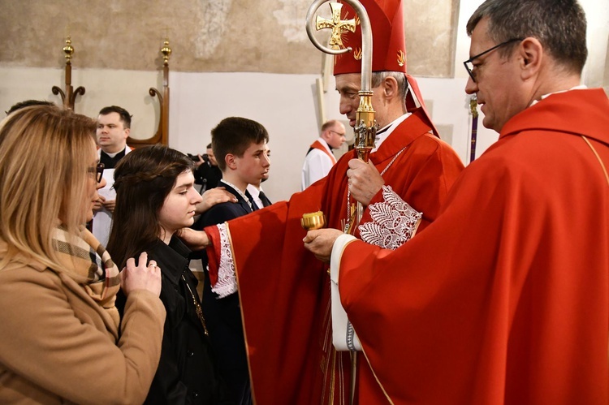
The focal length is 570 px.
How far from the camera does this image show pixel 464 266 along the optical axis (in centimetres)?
135

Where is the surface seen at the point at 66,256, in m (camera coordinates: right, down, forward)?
(-0.55, 0.13, 1.33)

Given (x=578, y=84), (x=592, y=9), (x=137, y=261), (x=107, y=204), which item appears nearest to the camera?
(x=578, y=84)

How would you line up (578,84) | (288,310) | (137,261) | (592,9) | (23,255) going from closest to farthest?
(23,255) < (578,84) < (137,261) < (288,310) < (592,9)

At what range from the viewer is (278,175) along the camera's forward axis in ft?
24.3

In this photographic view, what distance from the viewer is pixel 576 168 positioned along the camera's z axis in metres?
1.30

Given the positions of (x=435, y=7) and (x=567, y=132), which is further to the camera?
(x=435, y=7)

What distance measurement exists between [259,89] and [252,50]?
0.50 meters

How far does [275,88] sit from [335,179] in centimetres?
517

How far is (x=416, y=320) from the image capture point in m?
1.42

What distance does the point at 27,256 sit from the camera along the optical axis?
1.25m

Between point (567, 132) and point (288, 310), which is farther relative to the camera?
point (288, 310)

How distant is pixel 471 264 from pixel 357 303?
335 millimetres

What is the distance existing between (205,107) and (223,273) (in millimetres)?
5220

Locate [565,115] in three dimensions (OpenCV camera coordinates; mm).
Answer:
(630, -210, 1377)

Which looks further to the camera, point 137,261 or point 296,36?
point 296,36

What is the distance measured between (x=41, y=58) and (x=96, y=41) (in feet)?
2.38

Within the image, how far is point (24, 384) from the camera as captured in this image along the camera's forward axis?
1.24 metres

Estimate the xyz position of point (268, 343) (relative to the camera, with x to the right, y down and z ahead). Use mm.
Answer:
(-150, 588, 2373)

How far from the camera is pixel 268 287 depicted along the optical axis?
94.6 inches

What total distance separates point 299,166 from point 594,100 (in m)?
6.07

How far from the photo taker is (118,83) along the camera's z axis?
23.7ft

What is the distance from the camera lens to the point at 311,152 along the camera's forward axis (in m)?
6.48
